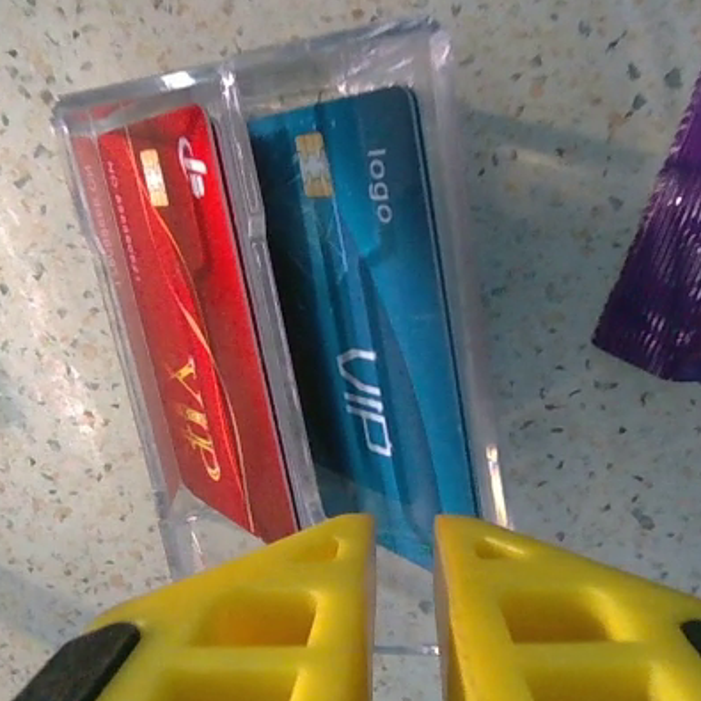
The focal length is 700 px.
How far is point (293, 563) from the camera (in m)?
0.076
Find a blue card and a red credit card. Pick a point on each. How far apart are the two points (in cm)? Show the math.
Blue card: at (343, 167), depth ≈ 11.3 cm
Red credit card: at (192, 329), depth ≈ 13.9 cm
Offset across the image ≈ 4.2 cm
Depth offset = 13.9 - 11.3 = 2.6 cm
Distance = √(offset across the image² + depth offset²) = √(4.2² + 2.6²) = 4.9 cm
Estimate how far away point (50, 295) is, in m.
0.171
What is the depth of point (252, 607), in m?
0.071
